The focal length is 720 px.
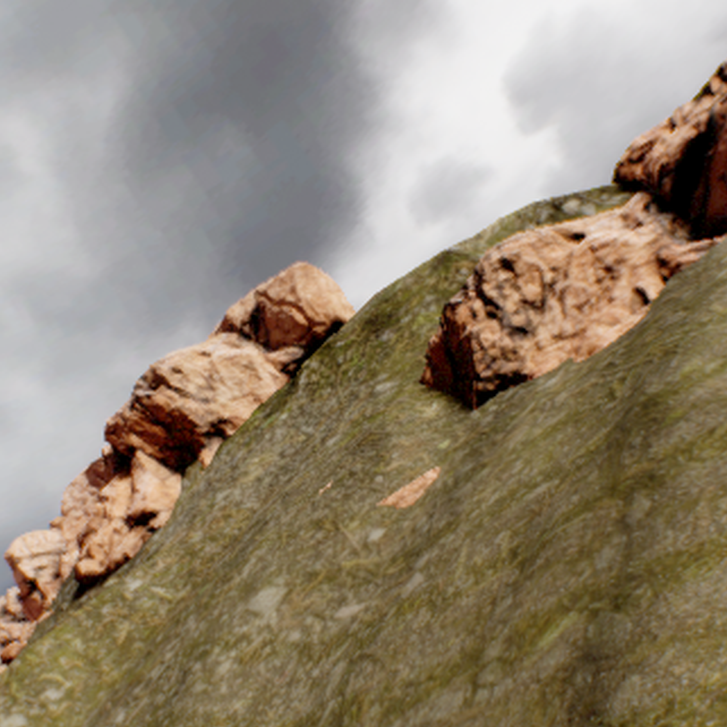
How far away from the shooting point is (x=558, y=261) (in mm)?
33960

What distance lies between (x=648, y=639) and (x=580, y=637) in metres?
1.54

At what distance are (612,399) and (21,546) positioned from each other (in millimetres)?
69511

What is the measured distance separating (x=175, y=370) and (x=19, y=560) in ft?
87.0

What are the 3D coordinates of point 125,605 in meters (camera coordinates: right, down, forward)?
(-12.66, 12.95, 36.98)

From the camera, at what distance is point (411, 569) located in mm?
21232

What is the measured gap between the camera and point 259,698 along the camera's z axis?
68.5 ft

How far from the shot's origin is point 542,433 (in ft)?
74.5

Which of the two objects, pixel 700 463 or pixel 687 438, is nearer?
pixel 700 463

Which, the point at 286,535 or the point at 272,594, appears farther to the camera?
the point at 286,535

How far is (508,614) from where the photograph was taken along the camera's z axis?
14.3m

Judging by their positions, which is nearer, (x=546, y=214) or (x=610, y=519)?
(x=610, y=519)

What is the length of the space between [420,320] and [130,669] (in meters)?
30.2

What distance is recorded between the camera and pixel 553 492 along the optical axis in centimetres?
1824

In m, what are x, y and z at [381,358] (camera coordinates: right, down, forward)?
(1.12, -0.08, 50.78)

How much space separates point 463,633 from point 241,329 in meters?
56.7

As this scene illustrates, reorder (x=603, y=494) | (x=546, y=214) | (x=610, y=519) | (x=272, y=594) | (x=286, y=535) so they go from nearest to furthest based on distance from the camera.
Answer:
1. (x=610, y=519)
2. (x=603, y=494)
3. (x=272, y=594)
4. (x=286, y=535)
5. (x=546, y=214)

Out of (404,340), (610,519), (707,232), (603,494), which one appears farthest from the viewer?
(404,340)

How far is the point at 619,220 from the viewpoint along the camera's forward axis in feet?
109

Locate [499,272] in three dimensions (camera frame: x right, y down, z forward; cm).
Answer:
(646, -420, 3580)

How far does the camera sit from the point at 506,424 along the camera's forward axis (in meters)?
26.7

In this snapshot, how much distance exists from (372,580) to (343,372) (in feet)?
103

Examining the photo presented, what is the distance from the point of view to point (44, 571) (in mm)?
70739
